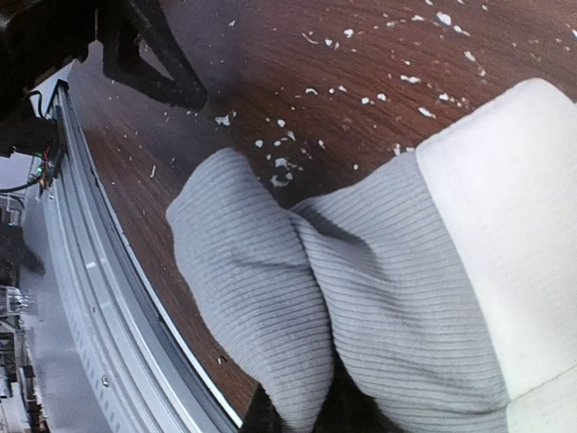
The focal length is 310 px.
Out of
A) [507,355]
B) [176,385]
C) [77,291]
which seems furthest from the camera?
[77,291]

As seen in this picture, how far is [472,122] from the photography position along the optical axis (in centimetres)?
6.2

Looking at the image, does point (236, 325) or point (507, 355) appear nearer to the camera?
point (507, 355)

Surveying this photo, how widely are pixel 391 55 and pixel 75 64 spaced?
1.973 ft

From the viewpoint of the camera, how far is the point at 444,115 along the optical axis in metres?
0.09

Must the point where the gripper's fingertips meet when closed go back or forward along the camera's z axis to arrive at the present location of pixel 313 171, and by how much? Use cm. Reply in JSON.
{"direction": "forward", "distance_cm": 2.0}

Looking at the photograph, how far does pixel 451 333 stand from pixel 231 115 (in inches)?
5.09

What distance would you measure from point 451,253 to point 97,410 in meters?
0.32

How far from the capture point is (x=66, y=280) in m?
0.26

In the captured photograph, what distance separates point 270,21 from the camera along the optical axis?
13.7 cm

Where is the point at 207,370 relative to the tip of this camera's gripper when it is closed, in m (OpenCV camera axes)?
(-0.042, 0.020, 0.039)

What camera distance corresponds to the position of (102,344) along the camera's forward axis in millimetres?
198

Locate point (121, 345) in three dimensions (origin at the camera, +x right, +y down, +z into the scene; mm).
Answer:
(-123, 95, 183)

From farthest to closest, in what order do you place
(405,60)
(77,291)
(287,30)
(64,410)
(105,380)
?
(64,410), (77,291), (105,380), (287,30), (405,60)

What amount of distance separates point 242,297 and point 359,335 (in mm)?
31

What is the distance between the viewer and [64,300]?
26.5 cm

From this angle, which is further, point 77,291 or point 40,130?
point 40,130

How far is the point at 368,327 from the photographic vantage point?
0.226 ft

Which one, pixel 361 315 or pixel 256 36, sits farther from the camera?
pixel 256 36

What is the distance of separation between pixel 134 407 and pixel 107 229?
148mm

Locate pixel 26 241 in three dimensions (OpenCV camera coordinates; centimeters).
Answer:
(-57.2, 5.8, 48.4)

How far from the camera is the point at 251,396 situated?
11.5 centimetres

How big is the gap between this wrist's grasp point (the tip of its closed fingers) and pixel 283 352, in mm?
32

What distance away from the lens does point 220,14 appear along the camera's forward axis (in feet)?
0.54

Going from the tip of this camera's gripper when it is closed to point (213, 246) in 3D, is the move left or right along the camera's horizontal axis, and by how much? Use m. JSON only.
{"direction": "left", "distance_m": 0.023}

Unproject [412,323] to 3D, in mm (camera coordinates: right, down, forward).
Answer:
(28, 25, 64)

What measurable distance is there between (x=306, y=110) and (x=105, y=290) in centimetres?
19.9
